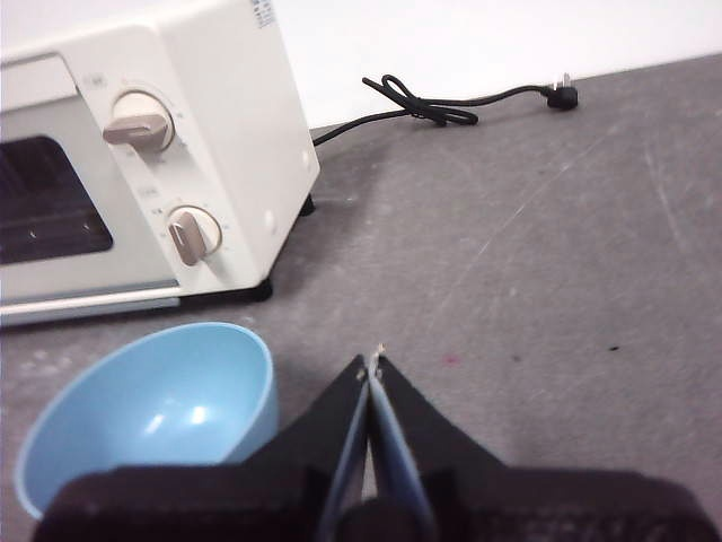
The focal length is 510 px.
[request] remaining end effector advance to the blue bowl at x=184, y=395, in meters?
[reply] 0.138 m
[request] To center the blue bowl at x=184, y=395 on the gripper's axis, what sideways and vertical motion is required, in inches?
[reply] left: 4.3 in, then down: 4.1 in
